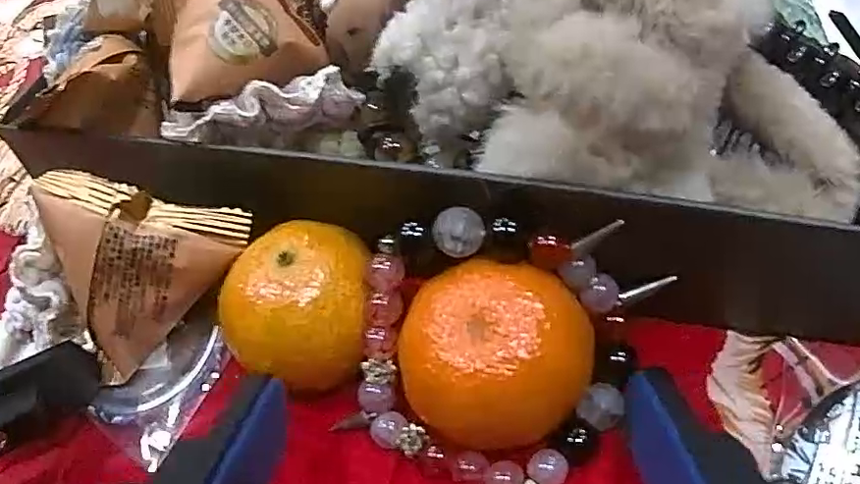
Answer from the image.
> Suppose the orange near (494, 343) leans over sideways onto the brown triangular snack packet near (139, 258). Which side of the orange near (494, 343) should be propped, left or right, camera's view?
Left
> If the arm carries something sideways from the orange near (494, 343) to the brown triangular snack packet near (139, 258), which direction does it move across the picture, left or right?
Left
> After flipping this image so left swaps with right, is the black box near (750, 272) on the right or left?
Left
